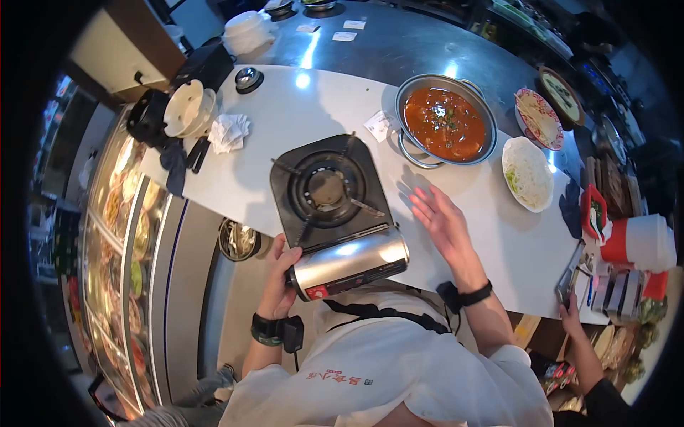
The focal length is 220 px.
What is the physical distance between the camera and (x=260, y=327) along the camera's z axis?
1.015 ft

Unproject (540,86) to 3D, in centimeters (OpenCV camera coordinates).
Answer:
(73.6, -53.0, 52.3)

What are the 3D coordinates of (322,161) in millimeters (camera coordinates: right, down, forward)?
(-57, -91, 341)

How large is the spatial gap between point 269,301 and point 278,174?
20.2 cm

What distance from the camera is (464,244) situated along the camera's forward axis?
1.103ft

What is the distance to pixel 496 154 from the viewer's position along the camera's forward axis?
46.5cm

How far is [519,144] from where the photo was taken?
0.434 metres

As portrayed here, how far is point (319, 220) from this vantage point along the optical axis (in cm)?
34.6

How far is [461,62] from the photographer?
552mm

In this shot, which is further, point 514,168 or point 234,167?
point 234,167

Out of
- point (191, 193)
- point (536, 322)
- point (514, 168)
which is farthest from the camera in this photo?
point (536, 322)

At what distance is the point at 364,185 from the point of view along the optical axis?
338mm

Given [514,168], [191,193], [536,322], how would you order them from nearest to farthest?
[514,168] < [191,193] < [536,322]

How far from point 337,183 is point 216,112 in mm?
453

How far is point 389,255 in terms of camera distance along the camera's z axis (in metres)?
0.320

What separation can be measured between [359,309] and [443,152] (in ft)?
1.234

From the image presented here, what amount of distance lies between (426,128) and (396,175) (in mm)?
132

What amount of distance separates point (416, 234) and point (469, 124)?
11.84 inches

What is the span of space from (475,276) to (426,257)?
0.134 m

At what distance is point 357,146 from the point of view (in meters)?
0.338

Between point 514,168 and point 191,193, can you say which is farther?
point 191,193

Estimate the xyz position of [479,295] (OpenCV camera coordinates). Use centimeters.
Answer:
(21.0, 13.5, 32.1)
